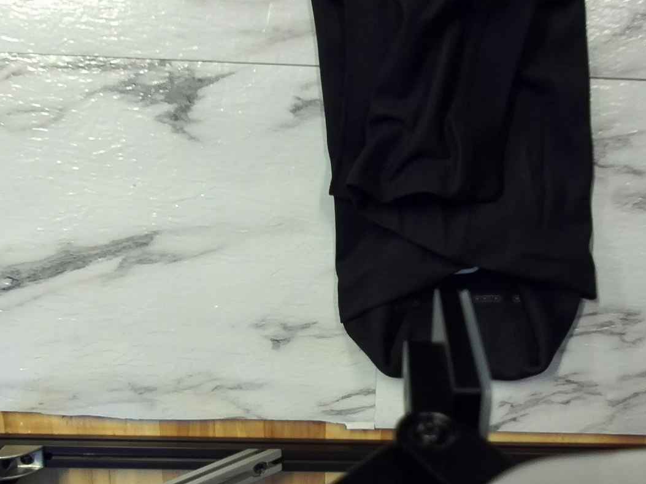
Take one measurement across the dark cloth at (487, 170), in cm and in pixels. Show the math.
Real span ~ 18.6 cm
Edges: (331, 177), (591, 166)
Apparent span = sqrt((591 - 331)**2 + (177 - 166)**2) = 260 px
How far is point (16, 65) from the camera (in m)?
0.446
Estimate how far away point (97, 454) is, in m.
0.515
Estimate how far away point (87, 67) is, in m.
0.448
